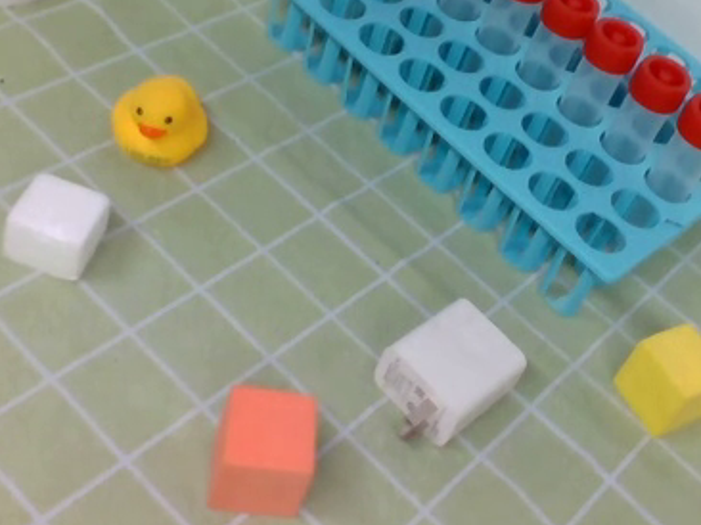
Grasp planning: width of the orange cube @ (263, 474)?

~3.9 cm

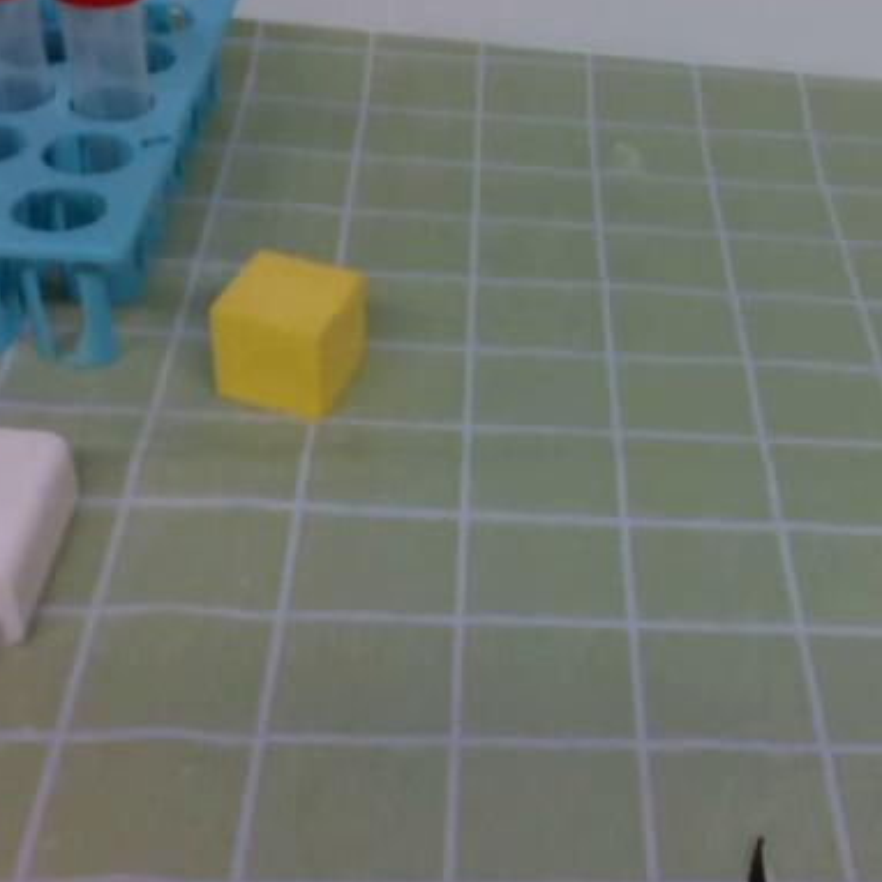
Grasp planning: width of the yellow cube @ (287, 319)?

~5.0 cm

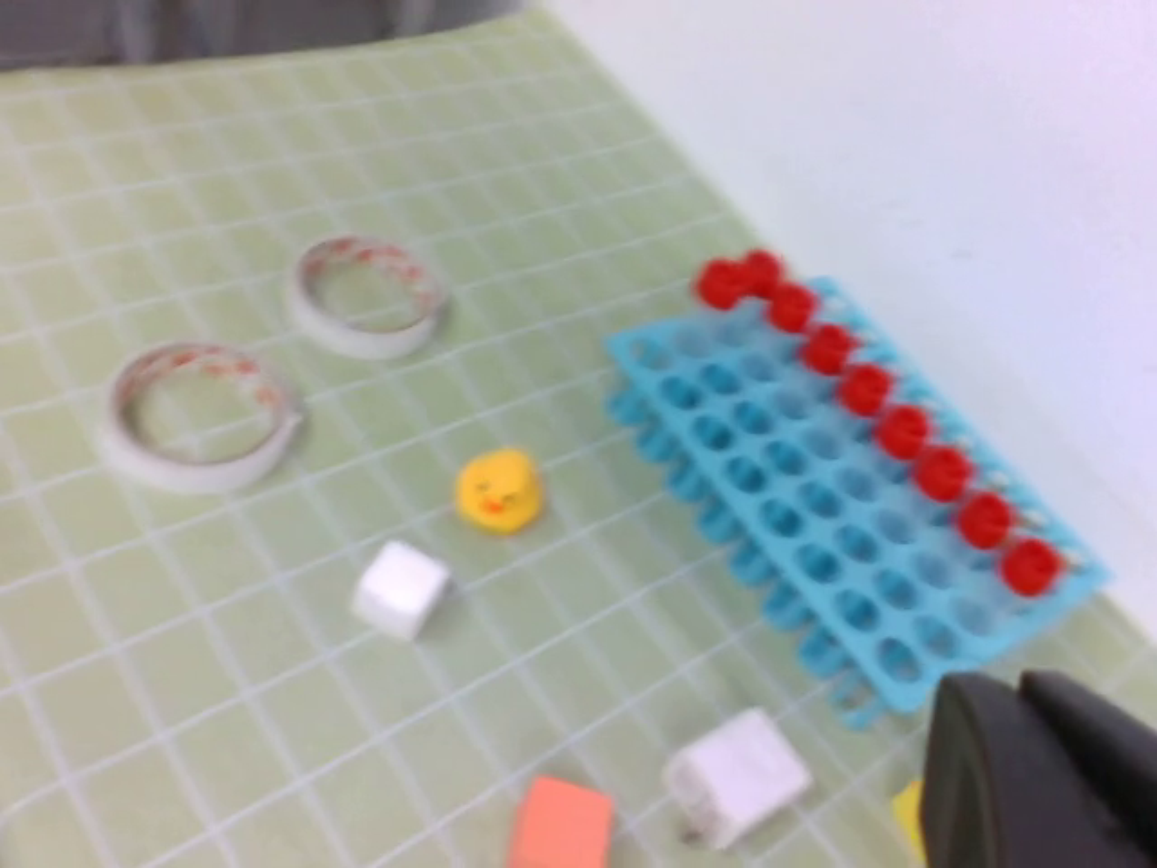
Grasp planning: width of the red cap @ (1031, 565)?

~3.0 cm

